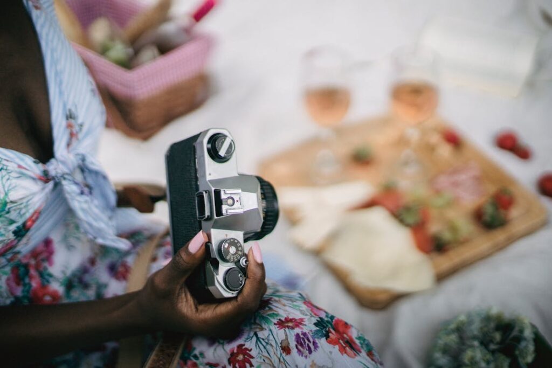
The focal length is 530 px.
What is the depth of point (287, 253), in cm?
65.7
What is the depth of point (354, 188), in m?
0.70
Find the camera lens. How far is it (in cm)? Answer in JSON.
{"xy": [267, 210], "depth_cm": 46.3}
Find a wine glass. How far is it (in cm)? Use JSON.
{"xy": [413, 100], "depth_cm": 67.9}
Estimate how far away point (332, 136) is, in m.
0.75
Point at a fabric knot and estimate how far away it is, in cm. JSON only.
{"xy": [64, 165], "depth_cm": 47.7}
